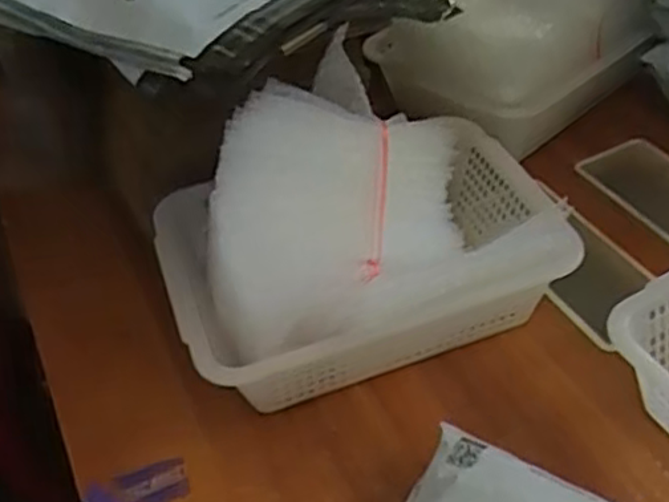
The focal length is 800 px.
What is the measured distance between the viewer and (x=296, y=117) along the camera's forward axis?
70.6cm

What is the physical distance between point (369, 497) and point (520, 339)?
0.682ft

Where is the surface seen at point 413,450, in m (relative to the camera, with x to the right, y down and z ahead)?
(0.067, 0.171, 0.680)

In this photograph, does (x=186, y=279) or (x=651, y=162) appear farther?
(x=651, y=162)

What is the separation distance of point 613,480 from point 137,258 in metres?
0.556

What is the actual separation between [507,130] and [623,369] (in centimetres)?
31.0

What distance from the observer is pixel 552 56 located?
0.821 metres

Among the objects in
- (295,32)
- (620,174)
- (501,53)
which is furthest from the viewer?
(620,174)

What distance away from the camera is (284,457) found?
681 mm

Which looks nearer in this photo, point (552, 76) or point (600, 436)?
point (600, 436)

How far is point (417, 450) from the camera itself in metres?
0.679

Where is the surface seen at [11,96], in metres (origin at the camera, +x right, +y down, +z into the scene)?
(-0.449, -0.215, 1.129)

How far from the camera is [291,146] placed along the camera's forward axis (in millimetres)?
691

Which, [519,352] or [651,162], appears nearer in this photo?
[519,352]

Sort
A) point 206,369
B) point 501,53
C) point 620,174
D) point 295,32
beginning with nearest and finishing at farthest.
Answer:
1. point 206,369
2. point 295,32
3. point 501,53
4. point 620,174

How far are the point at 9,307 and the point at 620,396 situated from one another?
3.491ft

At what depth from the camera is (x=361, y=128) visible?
2.331ft

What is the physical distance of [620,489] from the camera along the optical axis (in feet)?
2.101

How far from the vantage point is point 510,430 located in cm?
69.1

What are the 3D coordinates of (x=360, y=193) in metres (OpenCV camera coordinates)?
(0.022, -0.049, 0.673)

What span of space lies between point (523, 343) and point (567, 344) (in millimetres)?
39

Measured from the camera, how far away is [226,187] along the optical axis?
0.669m

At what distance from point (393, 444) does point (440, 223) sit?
0.194 metres
